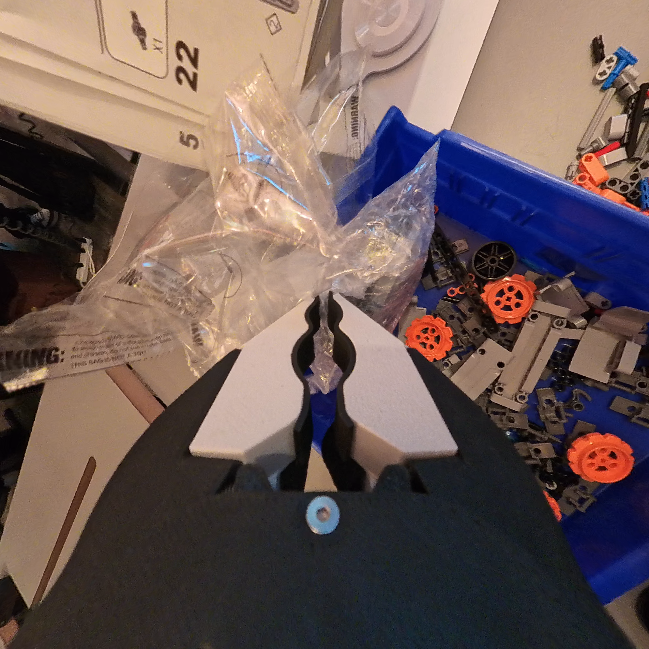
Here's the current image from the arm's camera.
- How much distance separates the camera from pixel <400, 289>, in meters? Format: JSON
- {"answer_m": 0.146}
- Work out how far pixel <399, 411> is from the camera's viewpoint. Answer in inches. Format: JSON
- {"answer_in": 2.9}
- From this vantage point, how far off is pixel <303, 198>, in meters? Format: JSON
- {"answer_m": 0.131}
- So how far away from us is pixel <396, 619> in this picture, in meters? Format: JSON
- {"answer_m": 0.038}
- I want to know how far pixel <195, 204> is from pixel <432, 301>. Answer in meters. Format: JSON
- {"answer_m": 0.204}
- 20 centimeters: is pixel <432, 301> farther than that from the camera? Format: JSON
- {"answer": true}
